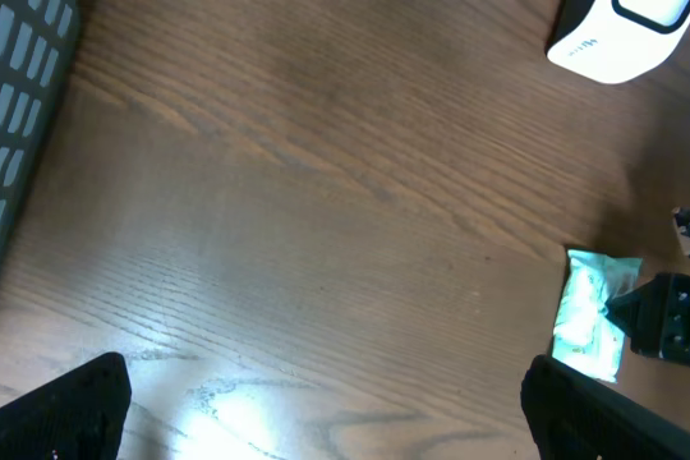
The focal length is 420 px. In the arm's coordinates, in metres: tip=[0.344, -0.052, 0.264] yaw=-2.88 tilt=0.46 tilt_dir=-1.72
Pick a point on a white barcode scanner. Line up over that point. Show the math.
White barcode scanner: at (617, 36)
Going straight down, the gripper lands at: (259, 256)
Offset right in the picture ~ 0.297 m
Offset up in the picture ~ 0.194 m
Picture right, in the arm's axes = (cos(yaw), sin(yaw)) = (cos(-2.88), sin(-2.88)) = (-0.966, -0.259)
Picture up, in the arm's axes = (-sin(yaw), cos(yaw)) = (0.259, -0.966)
Move = offset right * picture right + offset up * picture up = 0.297 * (-0.966, -0.259) + 0.194 * (0.259, -0.966) = (-0.237, -0.264) m
Target = tip + move = (0.344, -0.052) + (-0.237, -0.264) = (0.107, -0.316) m
Distance to move = sqrt((-0.237)**2 + (-0.264)**2) = 0.355 m
Lined up before the move (within 0.02 m)? 0.355 >= 0.02, so no
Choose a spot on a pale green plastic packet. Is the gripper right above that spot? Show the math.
Pale green plastic packet: at (589, 340)
Going straight down, the gripper lands at: (259, 256)
Offset right in the picture ~ 0.343 m
Offset up in the picture ~ -0.091 m
Picture right, in the arm's axes = (cos(yaw), sin(yaw)) = (cos(-2.88), sin(-2.88)) = (-0.966, -0.259)
Picture up, in the arm's axes = (-sin(yaw), cos(yaw)) = (0.259, -0.966)
Move = offset right * picture right + offset up * picture up = 0.343 * (-0.966, -0.259) + (-0.091) * (0.259, -0.966) = (-0.355, -0.001) m
Target = tip + move = (0.344, -0.052) + (-0.355, -0.001) = (-0.011, -0.053) m
Distance to move = sqrt((-0.355)**2 + (-0.001)**2) = 0.355 m
Lined up (within 0.02 m)? 0.355 >= 0.02, so no
